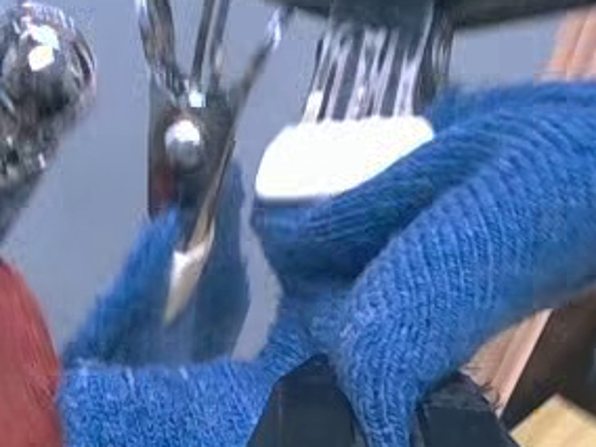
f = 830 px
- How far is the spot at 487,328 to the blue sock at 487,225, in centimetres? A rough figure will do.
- 1 cm
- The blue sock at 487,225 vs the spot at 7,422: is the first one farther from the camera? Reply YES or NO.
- NO
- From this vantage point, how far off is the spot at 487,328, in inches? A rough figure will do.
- 3 in
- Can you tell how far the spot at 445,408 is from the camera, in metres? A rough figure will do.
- 0.08 m
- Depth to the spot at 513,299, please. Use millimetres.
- 83 mm
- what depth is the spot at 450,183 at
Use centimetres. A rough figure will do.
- 9 cm
